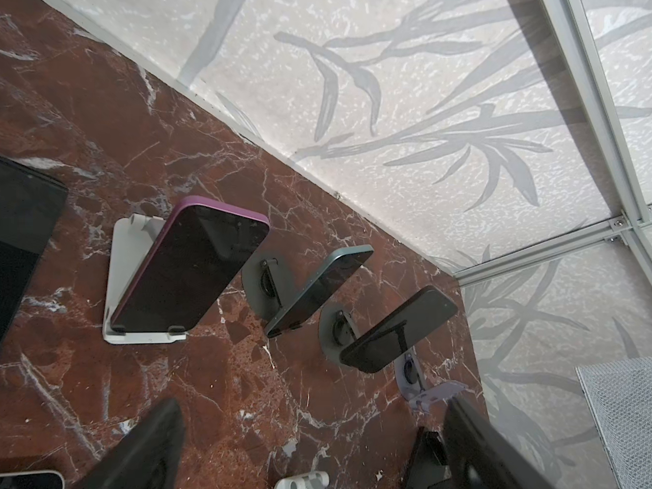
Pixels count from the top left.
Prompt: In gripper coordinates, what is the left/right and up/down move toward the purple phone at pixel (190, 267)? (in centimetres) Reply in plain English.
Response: The sideways and vertical offset from the gripper's axis to the purple phone at pixel (190, 267) is 8.9 centimetres left and 4.7 centimetres down.

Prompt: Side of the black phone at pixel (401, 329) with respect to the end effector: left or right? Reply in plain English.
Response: The lateral correction needed for the black phone at pixel (401, 329) is to the right.

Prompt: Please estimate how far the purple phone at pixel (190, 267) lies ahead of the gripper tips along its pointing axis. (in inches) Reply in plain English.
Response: In the gripper's forward direction, the gap from the tips to the purple phone at pixel (190, 267) measures 5.8 inches.

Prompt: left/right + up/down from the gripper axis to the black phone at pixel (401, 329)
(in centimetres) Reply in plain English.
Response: The sideways and vertical offset from the gripper's axis to the black phone at pixel (401, 329) is 11.0 centimetres right and 19.6 centimetres down.

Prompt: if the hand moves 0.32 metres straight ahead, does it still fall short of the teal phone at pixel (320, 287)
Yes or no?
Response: no

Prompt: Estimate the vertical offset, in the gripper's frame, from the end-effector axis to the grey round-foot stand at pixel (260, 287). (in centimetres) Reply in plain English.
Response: In gripper coordinates, the vertical correction needed to align with the grey round-foot stand at pixel (260, 287) is 15.7 centimetres down.

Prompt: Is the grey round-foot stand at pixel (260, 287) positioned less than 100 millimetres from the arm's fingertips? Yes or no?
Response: no

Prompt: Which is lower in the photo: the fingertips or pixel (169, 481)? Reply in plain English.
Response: In the photo, pixel (169, 481) appears lower than the fingertips.

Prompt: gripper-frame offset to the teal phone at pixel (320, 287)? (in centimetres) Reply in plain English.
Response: In the tool frame, the offset from the fingertips to the teal phone at pixel (320, 287) is 1.0 centimetres right, 12.3 centimetres down and 22.8 centimetres forward.

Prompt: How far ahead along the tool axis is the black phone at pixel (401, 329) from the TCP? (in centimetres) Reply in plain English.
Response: The approach depth from the fingertips to the black phone at pixel (401, 329) is about 24.7 centimetres.

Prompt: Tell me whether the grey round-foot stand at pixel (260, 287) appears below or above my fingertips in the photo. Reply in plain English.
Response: In the photo, the grey round-foot stand at pixel (260, 287) is above the fingertips.

